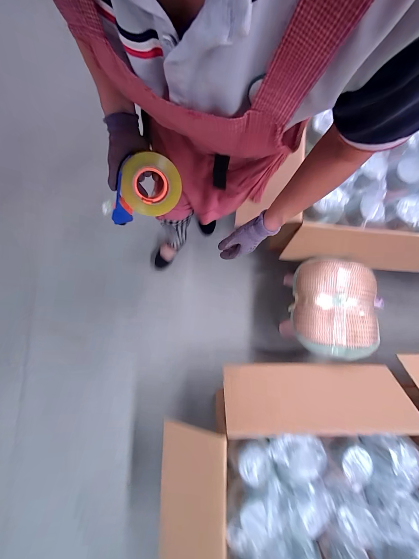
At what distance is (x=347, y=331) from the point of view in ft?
3.078

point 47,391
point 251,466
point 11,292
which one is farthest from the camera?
point 11,292

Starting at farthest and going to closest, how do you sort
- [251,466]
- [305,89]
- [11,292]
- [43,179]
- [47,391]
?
[11,292], [43,179], [47,391], [251,466], [305,89]

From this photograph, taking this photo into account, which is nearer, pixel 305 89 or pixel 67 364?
pixel 305 89

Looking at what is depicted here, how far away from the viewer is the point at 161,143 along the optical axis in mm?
536

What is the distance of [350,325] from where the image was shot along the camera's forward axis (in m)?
0.943

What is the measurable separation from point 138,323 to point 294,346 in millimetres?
827

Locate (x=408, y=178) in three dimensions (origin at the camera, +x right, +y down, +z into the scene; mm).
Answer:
(784, -395, 920)

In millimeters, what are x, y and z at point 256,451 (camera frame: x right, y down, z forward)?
(152, 551, 749)

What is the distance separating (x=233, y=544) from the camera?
706mm

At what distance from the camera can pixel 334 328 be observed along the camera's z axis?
3.082 ft

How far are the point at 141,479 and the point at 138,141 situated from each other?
1.302 metres

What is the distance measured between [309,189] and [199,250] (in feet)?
2.945

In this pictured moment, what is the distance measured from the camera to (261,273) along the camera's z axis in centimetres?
130.3

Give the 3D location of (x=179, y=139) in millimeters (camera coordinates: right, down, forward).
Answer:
(-70, -324, 542)

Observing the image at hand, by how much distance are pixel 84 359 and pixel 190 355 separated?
20.47 inches

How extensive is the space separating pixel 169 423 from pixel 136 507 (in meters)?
0.543

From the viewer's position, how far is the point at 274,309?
49.78 inches

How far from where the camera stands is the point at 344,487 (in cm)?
75.0

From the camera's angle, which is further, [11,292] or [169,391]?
[11,292]

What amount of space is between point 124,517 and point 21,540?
43.1cm

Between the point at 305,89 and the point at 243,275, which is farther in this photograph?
the point at 243,275

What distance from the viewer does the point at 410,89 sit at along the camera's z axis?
7.77 inches
